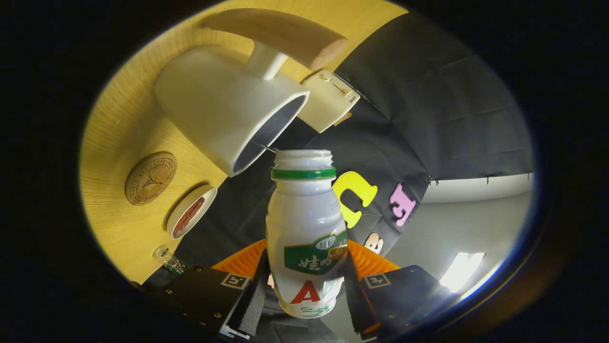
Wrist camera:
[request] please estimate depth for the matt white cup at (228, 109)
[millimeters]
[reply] Around 46 millimeters.
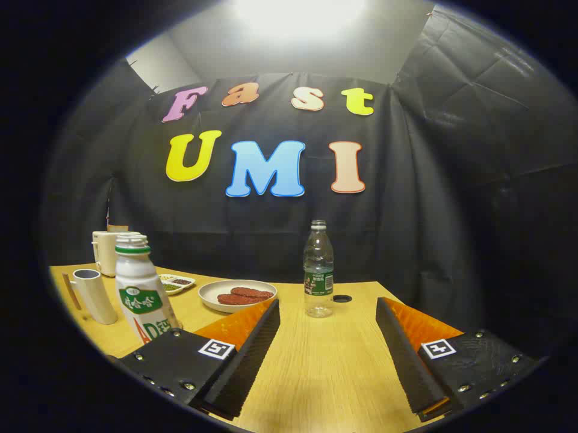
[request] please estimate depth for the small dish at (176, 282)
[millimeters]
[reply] Around 488 millimeters.
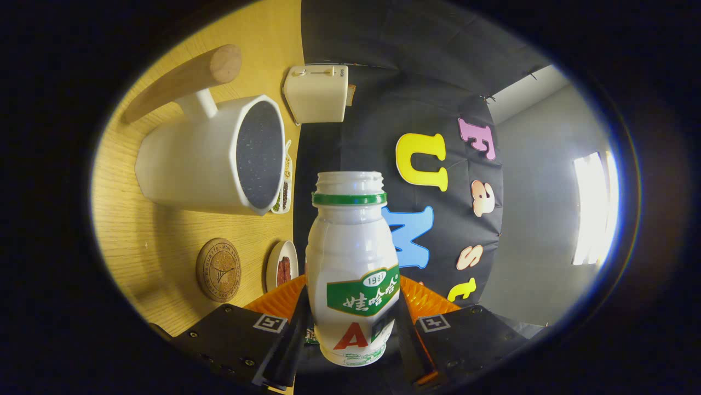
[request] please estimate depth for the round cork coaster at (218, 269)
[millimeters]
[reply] Around 130 millimeters.
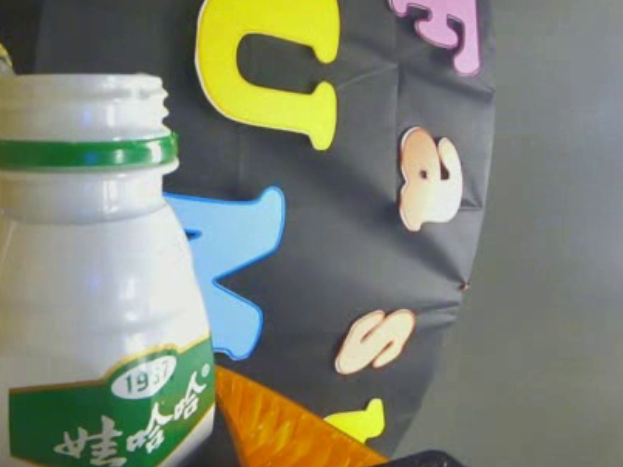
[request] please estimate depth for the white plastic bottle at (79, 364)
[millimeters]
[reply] Around 79 millimeters.
